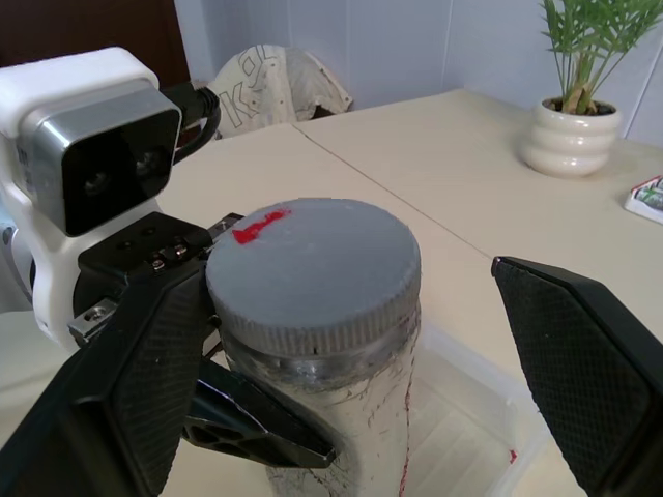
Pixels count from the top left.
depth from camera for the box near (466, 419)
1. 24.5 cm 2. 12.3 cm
1
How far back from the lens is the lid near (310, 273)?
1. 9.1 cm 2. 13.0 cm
1
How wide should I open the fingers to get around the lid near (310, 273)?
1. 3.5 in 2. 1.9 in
2
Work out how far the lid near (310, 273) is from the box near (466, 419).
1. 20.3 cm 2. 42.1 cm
1
